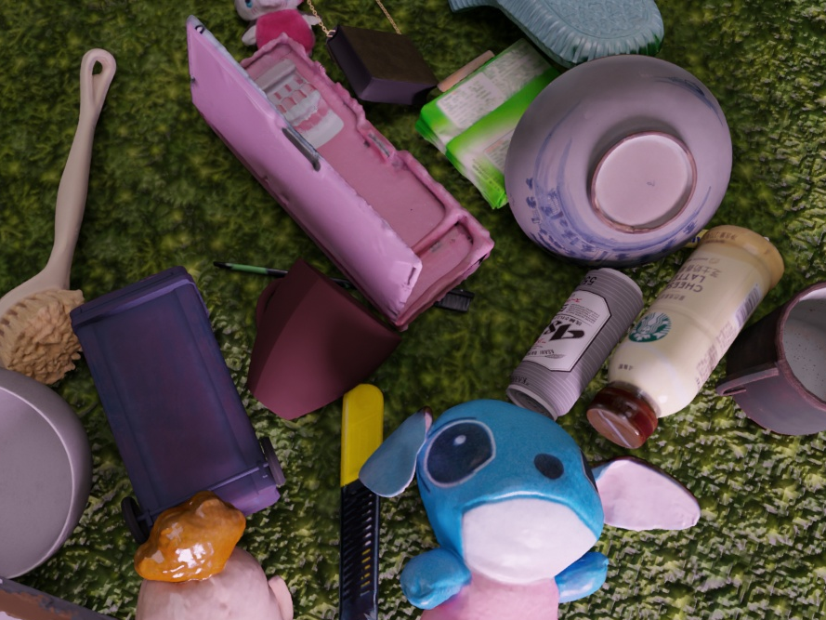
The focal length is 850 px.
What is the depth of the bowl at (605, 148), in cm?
55.5
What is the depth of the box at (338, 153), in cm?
56.7
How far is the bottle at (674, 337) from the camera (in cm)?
55.7
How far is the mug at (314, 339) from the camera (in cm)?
57.3
